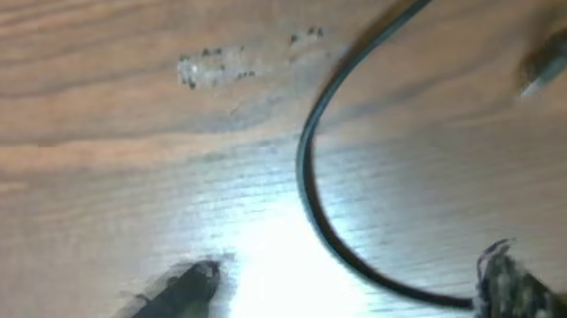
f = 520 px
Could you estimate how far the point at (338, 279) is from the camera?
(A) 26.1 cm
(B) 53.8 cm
(A) 26.1 cm
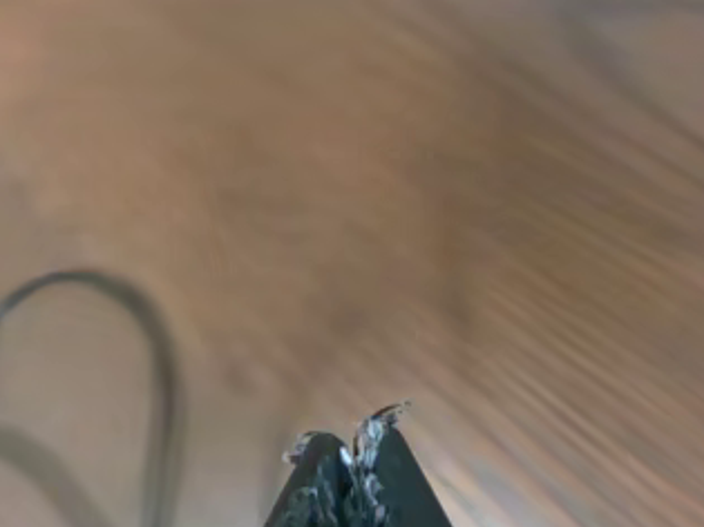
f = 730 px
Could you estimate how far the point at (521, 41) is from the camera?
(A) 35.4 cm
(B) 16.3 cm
(A) 35.4 cm
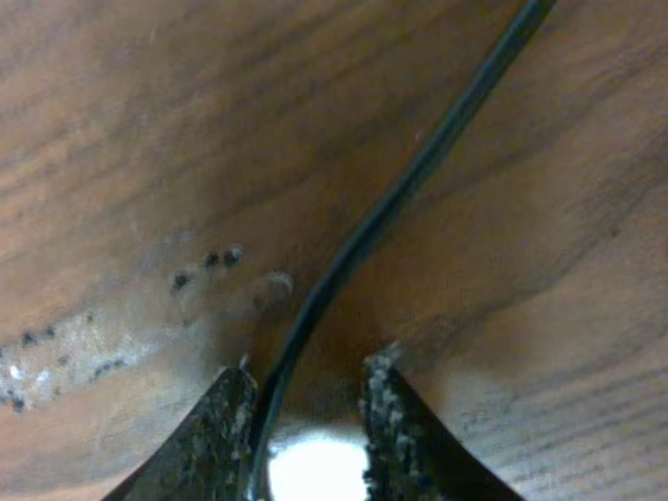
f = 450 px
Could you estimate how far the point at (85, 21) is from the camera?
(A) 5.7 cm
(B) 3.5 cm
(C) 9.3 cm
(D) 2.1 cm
(C) 9.3 cm
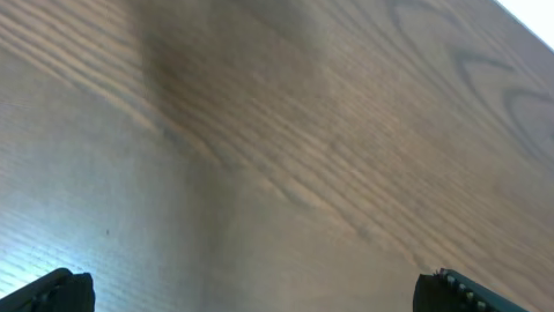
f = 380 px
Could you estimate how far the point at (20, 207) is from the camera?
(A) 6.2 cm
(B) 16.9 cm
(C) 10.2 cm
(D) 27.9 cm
(D) 27.9 cm
